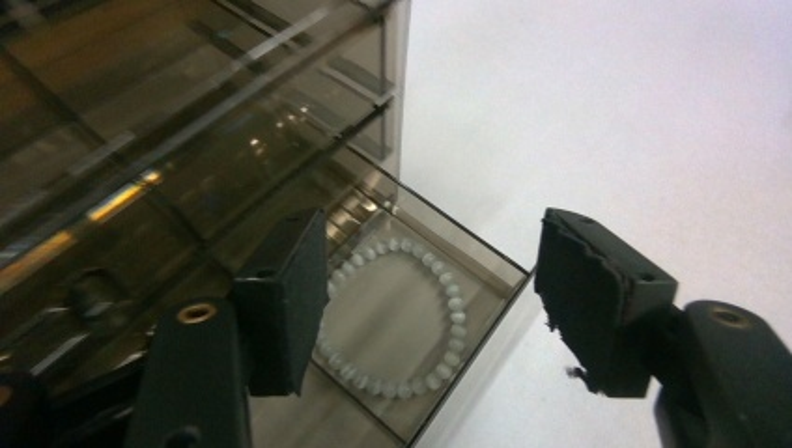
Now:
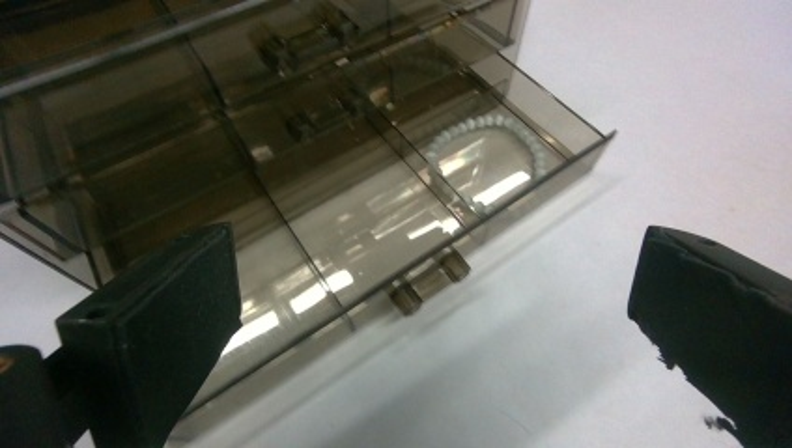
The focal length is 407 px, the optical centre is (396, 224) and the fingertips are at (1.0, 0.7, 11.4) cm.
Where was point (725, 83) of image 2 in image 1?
[627, 132]
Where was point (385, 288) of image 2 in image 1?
out of view
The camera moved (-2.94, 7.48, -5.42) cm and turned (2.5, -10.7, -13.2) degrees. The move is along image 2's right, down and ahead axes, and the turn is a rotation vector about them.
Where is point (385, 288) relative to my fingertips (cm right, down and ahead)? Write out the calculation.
Match in image 1: out of view, so can't triangulate
Depth ≈ 15.5 cm
Right of the camera = (x − centre x) × depth / focal length = (385 − 396) × 15.5 / 407 = -0.4 cm
Down from the camera = (y − centre y) × depth / focal length = (288 − 224) × 15.5 / 407 = 2.4 cm
Offset = (right, down, depth) − fingertips = (-0.4, 2.4, 15.5) − (1.0, 0.7, 11.4) = (-1.4, 1.7, 4.1) cm
Would closing now pinch that exact spot? no
